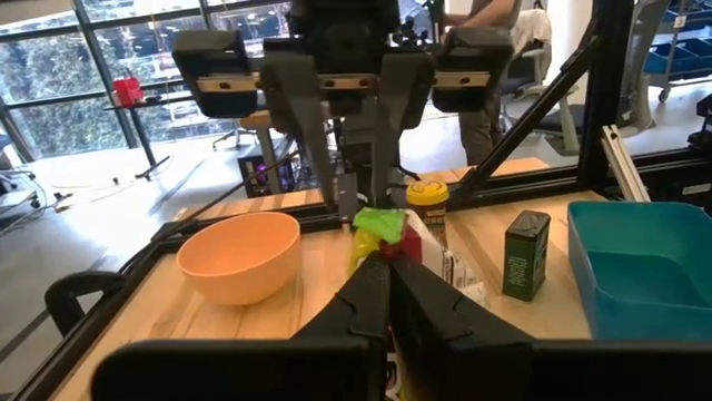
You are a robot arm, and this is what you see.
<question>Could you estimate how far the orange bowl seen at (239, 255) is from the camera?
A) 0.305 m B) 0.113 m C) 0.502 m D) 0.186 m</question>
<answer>C</answer>
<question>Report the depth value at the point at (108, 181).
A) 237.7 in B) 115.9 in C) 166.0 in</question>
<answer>C</answer>
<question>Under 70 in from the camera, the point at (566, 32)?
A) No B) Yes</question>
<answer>A</answer>
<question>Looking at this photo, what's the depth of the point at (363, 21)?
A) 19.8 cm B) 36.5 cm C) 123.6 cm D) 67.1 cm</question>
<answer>A</answer>
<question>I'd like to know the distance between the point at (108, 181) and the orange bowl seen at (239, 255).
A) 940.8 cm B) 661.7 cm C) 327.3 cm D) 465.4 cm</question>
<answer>D</answer>
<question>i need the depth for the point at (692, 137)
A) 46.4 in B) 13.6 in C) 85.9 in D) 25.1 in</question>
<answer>D</answer>
